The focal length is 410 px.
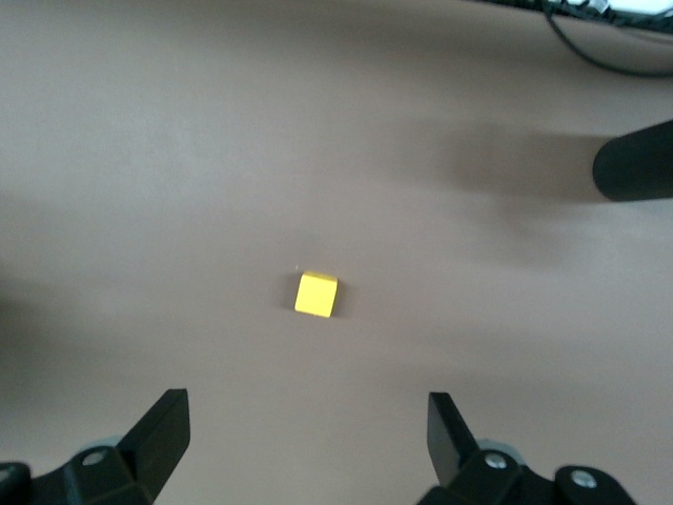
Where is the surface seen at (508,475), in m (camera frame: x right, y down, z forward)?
(0.042, 0.054, 0.099)

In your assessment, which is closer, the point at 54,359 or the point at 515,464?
the point at 515,464

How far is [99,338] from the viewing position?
0.607 metres

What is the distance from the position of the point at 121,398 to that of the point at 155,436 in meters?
0.588

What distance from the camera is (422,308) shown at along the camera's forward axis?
0.602 m

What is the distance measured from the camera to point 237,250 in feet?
1.955

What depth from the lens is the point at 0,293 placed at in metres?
0.602

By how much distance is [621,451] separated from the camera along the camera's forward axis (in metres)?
0.619

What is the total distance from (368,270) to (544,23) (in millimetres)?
428

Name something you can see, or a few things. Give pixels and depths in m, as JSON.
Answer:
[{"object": "yellow block", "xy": [315, 296], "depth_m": 0.546}]

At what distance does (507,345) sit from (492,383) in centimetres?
6.2

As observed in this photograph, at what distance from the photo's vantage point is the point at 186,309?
603 millimetres

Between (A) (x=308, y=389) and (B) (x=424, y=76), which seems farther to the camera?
(A) (x=308, y=389)

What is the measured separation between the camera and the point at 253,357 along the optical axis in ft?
1.998

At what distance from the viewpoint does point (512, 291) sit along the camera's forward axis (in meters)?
0.599

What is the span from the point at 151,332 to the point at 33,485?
54.6 cm

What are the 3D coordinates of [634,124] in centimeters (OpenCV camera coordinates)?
(42.4, -18.6, 57.9)
